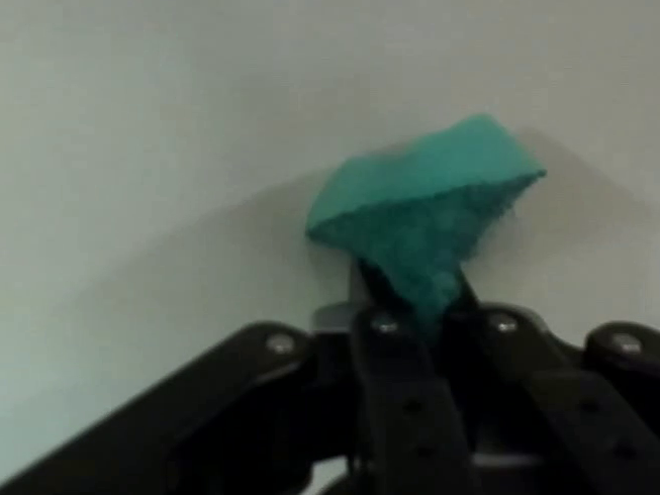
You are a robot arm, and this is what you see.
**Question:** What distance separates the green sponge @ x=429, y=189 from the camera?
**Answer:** ~14.6 centimeters.

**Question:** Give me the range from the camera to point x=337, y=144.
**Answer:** ~17.0 centimeters.

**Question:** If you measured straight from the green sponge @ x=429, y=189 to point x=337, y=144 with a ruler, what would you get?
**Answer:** ~3.2 centimeters.

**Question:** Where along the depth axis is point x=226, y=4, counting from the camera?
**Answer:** ~15.7 centimeters.

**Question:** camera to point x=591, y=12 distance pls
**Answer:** ~17.6 centimeters.

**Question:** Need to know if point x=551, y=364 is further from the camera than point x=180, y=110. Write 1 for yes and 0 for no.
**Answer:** 0

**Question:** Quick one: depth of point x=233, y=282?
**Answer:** ~17.2 centimeters.

